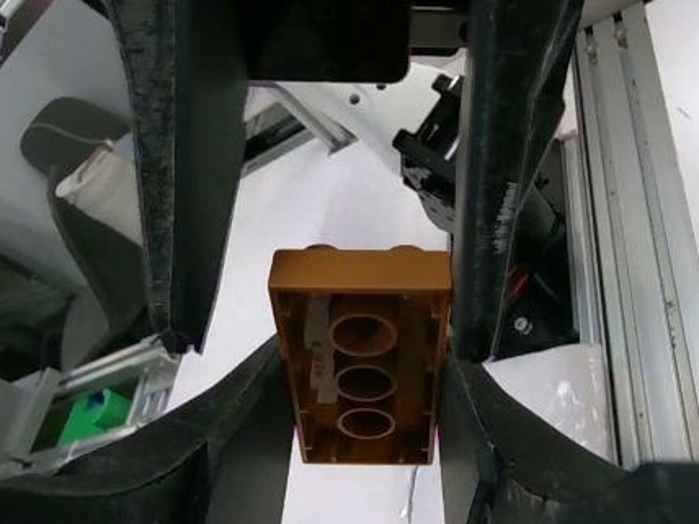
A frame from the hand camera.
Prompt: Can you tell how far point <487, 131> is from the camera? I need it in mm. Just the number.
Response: 94

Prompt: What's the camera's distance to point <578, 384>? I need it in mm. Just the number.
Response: 402

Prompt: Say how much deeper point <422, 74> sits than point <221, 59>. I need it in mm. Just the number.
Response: 289

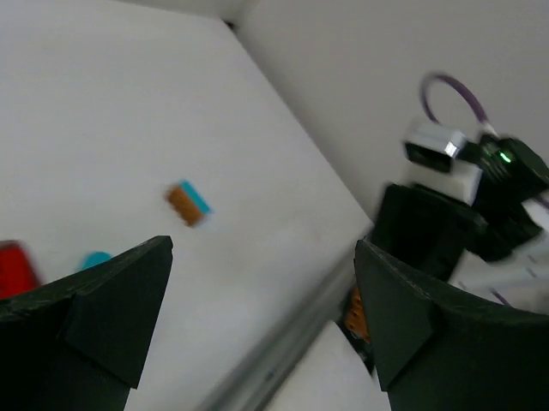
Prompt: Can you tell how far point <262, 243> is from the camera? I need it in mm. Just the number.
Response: 587

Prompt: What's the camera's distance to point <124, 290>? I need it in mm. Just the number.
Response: 104

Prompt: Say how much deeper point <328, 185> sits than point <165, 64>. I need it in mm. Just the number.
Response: 149

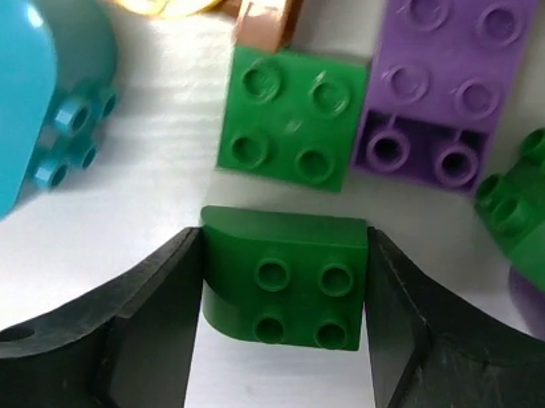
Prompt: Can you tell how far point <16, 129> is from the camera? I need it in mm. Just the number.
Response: 118

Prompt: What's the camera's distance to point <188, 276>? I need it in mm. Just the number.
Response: 126

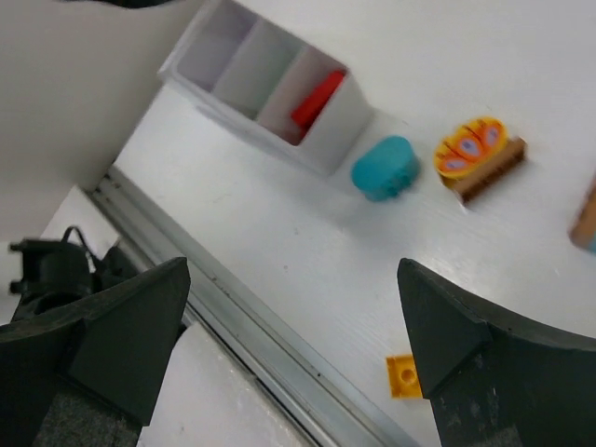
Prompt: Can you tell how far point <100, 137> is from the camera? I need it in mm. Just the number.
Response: 635

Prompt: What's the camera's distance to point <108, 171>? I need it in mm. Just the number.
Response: 640

